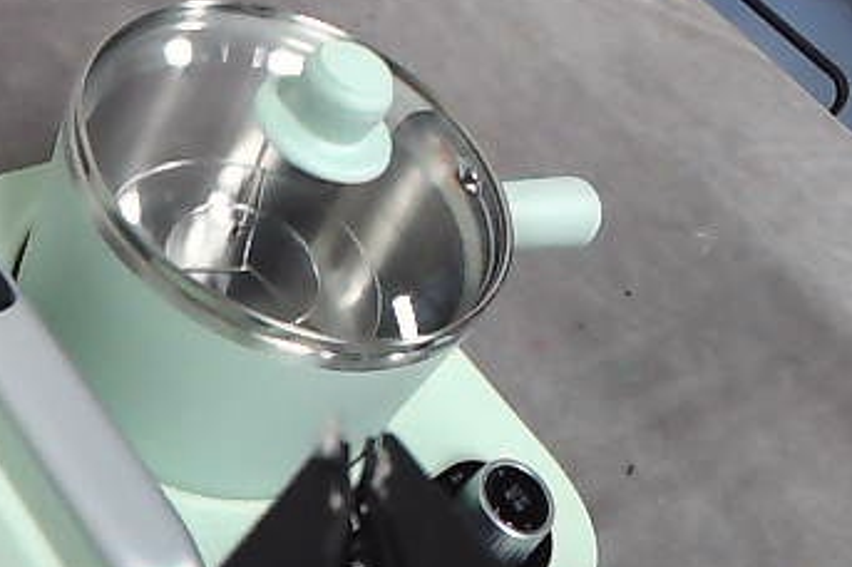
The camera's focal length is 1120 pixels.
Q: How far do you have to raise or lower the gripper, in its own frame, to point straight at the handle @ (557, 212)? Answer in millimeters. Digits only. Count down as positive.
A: 99
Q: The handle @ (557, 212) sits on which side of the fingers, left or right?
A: right
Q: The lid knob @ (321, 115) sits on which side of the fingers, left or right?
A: left
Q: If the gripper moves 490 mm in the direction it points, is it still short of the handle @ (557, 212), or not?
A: No.
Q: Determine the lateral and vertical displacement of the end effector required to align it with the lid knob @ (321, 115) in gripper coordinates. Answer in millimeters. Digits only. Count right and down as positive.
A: (-13, 27)
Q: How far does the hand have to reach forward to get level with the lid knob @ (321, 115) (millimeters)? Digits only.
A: 235
